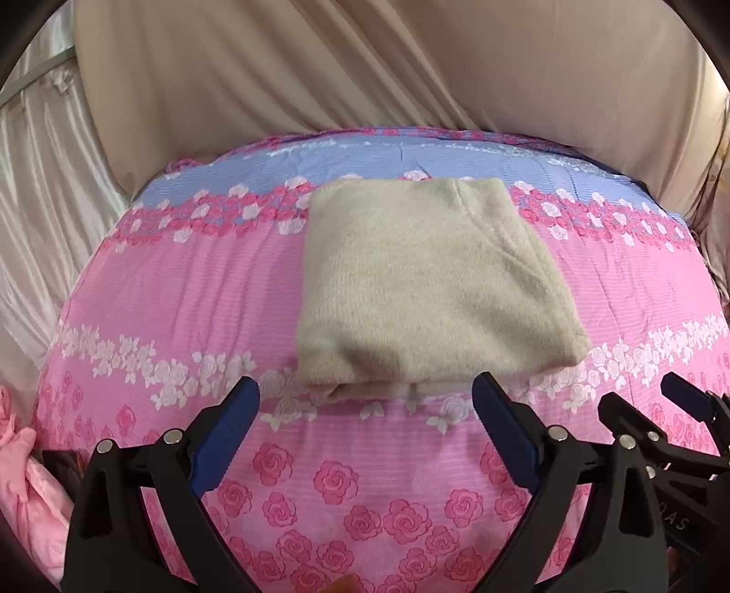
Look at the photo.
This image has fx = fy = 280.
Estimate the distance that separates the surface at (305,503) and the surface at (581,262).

It comes to 0.430 m.

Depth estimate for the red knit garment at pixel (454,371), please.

I don't see the red knit garment anywhere in the frame.

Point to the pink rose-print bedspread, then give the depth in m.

(183,297), 0.299 m

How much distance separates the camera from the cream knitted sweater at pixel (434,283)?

0.209 m, roughly.

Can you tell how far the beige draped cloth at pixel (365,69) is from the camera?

Close to 0.391 m.

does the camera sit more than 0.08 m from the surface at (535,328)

Yes

